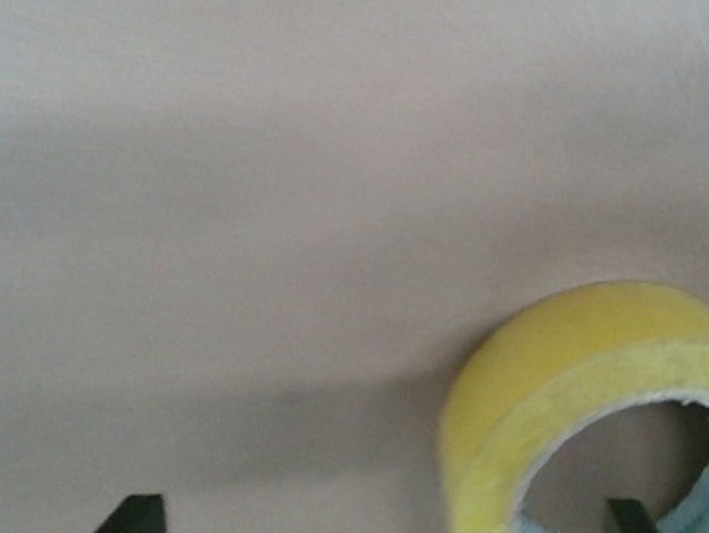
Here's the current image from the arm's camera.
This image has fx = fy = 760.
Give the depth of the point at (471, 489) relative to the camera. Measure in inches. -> About 7.4 in from the camera.
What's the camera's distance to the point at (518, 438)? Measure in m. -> The point at (518, 438) sits about 0.181 m away.
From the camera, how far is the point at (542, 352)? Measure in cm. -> That's 19.4 cm.
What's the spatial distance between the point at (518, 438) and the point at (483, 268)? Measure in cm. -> Roughly 5.9 cm.
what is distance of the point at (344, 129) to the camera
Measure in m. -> Roughly 0.215 m.
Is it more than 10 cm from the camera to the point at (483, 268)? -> yes
